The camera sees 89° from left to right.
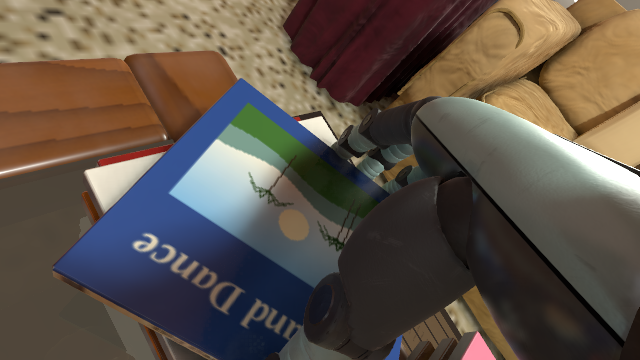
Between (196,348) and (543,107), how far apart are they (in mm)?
1238

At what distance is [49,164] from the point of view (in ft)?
0.531

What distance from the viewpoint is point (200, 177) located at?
5.63 inches

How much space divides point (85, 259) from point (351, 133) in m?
0.130

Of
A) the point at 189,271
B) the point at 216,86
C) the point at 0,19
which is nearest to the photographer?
the point at 189,271

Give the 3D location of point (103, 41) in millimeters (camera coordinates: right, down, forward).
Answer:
(-510, -327, 776)

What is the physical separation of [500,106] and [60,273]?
3.095 ft

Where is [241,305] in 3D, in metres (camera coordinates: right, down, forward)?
(-0.031, 0.049, 0.128)

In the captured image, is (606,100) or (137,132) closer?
(137,132)

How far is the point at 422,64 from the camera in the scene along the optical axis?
1.275 m

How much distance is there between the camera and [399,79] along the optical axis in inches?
46.91

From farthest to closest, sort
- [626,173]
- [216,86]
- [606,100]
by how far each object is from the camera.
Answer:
[606,100] → [216,86] → [626,173]

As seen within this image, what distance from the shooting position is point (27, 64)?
0.177 m

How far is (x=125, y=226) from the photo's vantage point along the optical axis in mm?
118

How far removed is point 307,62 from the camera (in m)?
1.122

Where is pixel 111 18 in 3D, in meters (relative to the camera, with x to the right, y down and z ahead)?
(-0.518, -0.401, 0.817)

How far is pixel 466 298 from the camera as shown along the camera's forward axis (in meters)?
1.024

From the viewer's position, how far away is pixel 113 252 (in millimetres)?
113

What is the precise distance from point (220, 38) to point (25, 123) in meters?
0.941

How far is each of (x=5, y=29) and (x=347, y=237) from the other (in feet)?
2.894

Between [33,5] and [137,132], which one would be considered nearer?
[137,132]

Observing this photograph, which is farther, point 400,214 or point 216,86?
point 216,86
